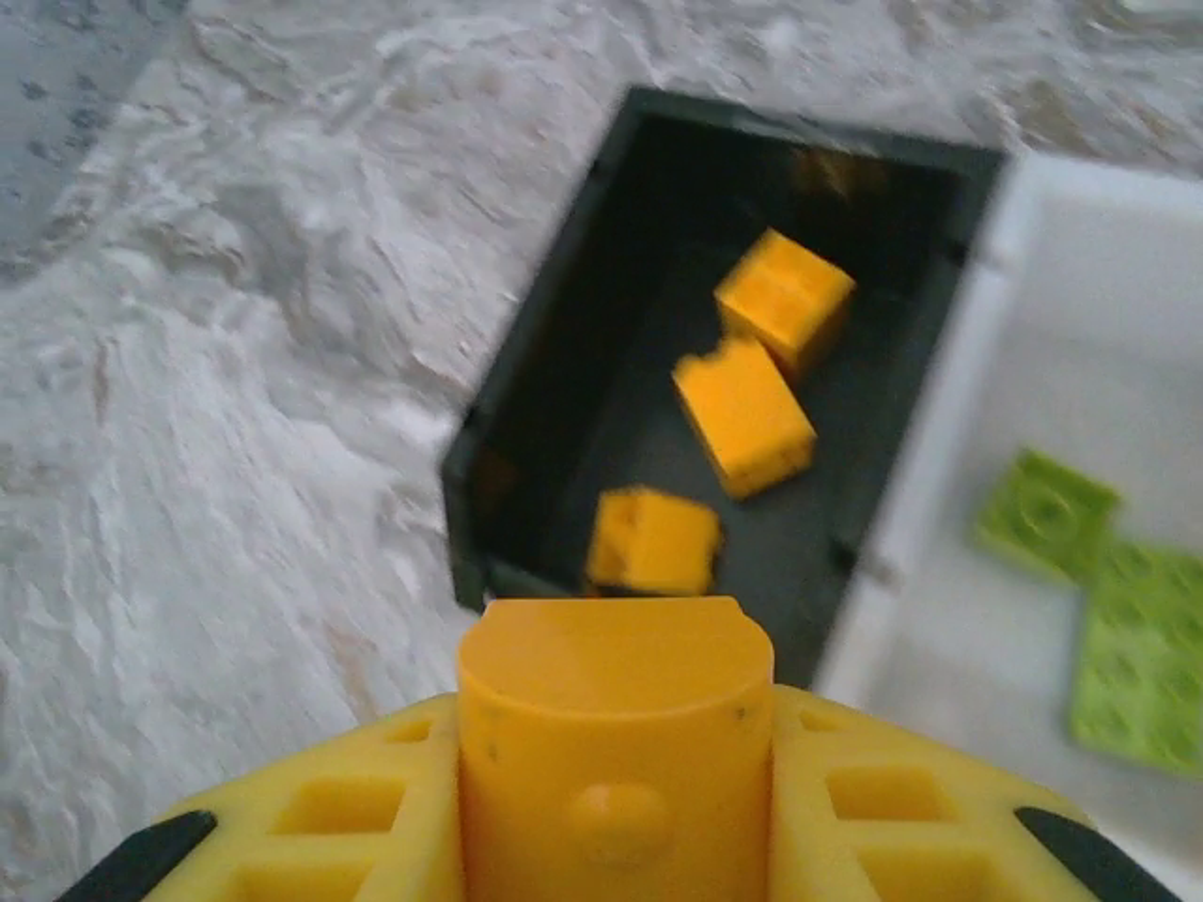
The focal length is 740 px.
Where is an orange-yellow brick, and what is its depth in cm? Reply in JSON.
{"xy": [749, 421], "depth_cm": 24.1}
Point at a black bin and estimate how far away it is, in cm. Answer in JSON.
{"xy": [574, 418], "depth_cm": 26.9}
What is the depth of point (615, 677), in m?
0.07
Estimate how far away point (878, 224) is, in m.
0.24
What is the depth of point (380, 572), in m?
0.30
